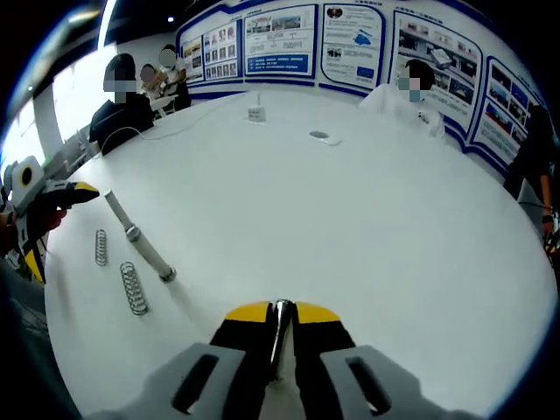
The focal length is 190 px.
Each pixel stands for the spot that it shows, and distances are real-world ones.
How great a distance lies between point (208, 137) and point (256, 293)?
0.342 meters

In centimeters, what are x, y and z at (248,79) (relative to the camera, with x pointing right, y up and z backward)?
(-52.2, 209.3, -221.0)

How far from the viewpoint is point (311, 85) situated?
1796mm

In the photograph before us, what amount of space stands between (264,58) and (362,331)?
2.848 metres

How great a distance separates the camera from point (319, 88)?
1.772 meters

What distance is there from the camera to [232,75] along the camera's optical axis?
2312mm

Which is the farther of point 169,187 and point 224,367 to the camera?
point 169,187

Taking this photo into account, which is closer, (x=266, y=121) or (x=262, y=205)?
(x=262, y=205)

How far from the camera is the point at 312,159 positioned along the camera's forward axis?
0.275m

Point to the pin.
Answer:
(280, 326)

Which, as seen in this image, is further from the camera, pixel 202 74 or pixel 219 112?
pixel 202 74

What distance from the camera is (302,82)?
1837mm

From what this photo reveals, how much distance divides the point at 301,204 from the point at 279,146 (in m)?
0.154

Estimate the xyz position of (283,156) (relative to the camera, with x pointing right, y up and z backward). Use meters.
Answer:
(0.000, 0.095, -0.280)

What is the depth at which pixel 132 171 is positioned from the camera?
26.4 centimetres

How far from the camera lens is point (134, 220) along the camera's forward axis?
0.579ft

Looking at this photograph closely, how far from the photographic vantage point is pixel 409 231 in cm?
17.5

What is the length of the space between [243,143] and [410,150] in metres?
0.398
